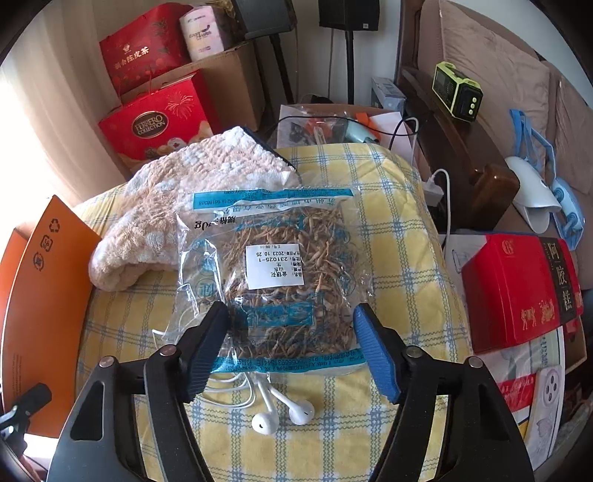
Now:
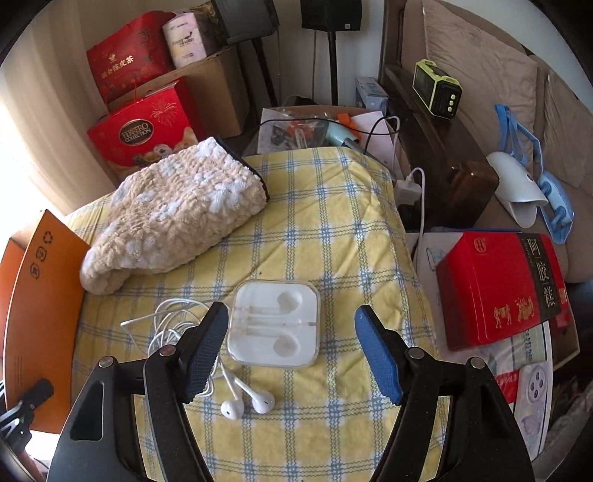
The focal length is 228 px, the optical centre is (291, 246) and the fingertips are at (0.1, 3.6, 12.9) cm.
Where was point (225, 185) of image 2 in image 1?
[258, 175]
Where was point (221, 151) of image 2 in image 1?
[250, 141]
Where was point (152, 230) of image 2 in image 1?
[177, 220]
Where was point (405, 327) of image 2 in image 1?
[446, 328]
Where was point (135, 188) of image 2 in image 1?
[153, 177]
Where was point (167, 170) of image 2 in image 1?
[189, 159]
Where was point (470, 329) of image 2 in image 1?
[499, 331]
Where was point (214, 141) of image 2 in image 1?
[242, 131]
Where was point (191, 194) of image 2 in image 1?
[220, 183]
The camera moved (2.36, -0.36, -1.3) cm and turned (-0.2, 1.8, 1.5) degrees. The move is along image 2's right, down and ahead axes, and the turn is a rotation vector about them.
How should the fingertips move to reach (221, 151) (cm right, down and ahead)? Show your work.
Same point in image 1: (250, 141)
Lens distortion: too large to triangulate
Depth ≈ 21.7 cm
Right of the camera ≈ -7.3 cm
Down from the camera ≈ -9.9 cm
Offset = (right, down, depth) − fingertips = (-7.3, -9.9, 21.7) − (0.1, 3.6, 12.9) = (-7.4, -13.5, 8.8) cm
Between the fingers? no
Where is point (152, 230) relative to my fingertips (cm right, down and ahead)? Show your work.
Same point in image 1: (177, 220)
Lens distortion: too large to triangulate
Depth ≈ 15.0 cm
Right of the camera ≈ -10.5 cm
Down from the camera ≈ -1.2 cm
Offset = (right, down, depth) − fingertips = (-10.5, -1.2, 15.0) − (0.1, 3.6, 12.9) = (-10.6, -4.8, 2.1) cm
Between the fingers? no
